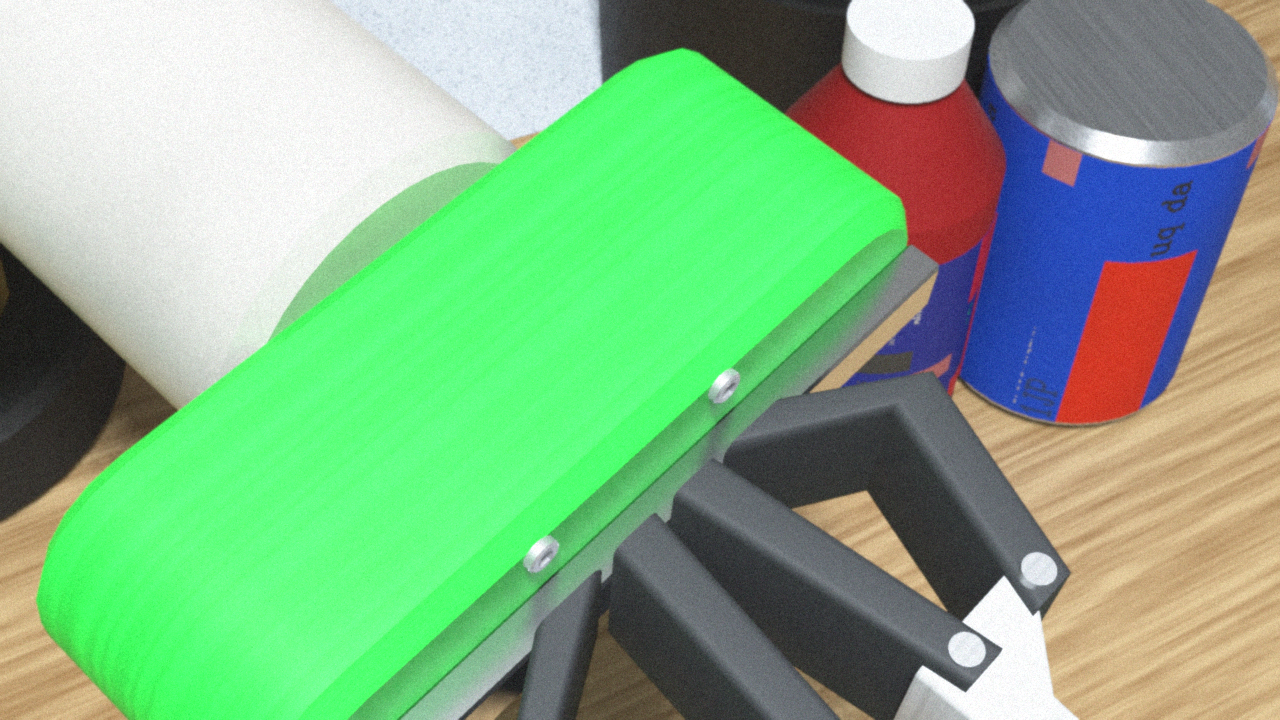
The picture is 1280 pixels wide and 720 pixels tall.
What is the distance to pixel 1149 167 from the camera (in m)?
0.417

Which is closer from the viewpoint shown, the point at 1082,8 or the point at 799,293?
the point at 799,293

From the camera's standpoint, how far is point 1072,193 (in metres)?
0.430

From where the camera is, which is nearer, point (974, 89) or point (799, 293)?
point (799, 293)

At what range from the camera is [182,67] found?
228 mm

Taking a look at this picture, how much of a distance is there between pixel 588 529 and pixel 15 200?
0.310ft

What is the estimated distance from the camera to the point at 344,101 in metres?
0.227

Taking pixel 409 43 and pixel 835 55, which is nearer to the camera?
pixel 835 55

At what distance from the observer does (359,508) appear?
0.672 ft

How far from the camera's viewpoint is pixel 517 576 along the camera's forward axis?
209 mm

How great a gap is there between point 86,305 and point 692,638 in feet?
0.327

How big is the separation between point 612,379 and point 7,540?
1.009 feet

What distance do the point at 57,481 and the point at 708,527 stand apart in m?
0.316

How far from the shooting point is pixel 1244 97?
1.402 ft

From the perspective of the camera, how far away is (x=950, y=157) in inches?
16.25

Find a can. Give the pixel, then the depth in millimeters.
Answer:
(1109,197), 427 millimeters

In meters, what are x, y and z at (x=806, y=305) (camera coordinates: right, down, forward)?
(0.023, -0.007, 0.230)

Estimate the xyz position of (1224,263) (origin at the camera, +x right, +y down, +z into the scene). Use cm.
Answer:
(18.7, -3.1, 54.3)
